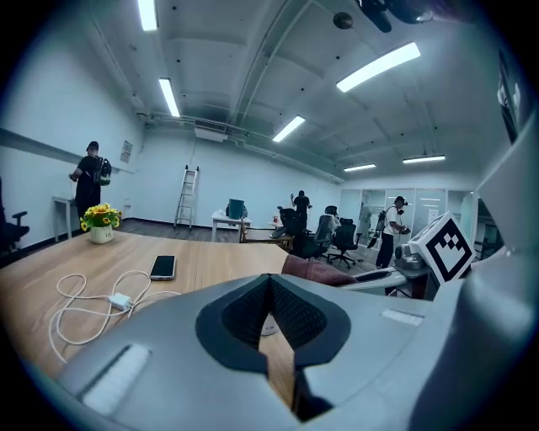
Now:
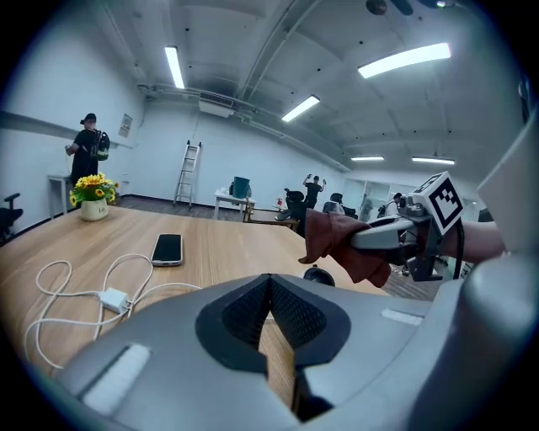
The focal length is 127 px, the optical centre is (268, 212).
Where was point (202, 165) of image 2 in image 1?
[200, 188]
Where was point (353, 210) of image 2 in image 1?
[350, 220]
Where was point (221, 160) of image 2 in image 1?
[219, 182]
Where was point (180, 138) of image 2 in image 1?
[178, 163]
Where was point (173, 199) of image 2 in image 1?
[173, 222]
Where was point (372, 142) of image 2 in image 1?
[362, 151]
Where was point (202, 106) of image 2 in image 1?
[198, 132]
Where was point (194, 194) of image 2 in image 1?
[194, 216]
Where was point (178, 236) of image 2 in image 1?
[172, 257]
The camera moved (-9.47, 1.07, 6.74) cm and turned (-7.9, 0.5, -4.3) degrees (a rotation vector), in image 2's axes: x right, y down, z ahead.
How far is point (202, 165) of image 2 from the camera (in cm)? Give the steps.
Match in image 1: (200, 188)
Lens distortion: too large to triangulate
Depth by eye: about 333.4 cm
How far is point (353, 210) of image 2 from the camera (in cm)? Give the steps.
Match in image 1: (350, 220)
Lens distortion: too large to triangulate
Depth by eye: about 290.6 cm
